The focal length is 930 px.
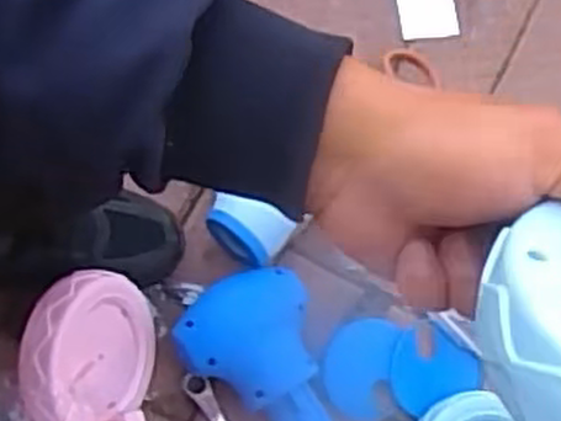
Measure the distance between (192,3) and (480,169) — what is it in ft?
0.385

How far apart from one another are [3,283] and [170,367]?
0.172 meters

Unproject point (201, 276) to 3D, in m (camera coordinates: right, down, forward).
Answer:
(-0.077, 0.064, 0.893)

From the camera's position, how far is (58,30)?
1.083 feet

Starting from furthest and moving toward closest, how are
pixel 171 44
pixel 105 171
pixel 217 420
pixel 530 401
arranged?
pixel 217 420 > pixel 105 171 > pixel 171 44 > pixel 530 401

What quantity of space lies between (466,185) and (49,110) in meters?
0.155

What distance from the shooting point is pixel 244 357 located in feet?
2.661

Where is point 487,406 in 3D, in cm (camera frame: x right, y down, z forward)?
(18.3, 17.5, 85.3)

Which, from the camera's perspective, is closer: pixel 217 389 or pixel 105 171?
pixel 105 171

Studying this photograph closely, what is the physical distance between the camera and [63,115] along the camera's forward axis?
0.343 meters

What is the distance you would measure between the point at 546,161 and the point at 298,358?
0.533 metres

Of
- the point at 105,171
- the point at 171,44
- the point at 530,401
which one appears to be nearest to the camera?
the point at 530,401

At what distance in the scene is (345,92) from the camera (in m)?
0.339

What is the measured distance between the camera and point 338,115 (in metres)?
0.339

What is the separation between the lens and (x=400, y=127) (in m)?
0.331

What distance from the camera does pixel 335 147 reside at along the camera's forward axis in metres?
0.344

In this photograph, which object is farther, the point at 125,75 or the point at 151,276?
the point at 151,276

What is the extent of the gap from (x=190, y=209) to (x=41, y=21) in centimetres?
57.2

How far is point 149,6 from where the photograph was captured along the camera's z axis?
0.332 metres

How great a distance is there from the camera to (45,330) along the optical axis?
737 millimetres

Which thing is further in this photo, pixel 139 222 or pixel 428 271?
pixel 139 222

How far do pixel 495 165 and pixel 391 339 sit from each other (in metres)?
0.570

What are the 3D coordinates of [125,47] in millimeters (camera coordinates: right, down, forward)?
(-56, -59, 330)
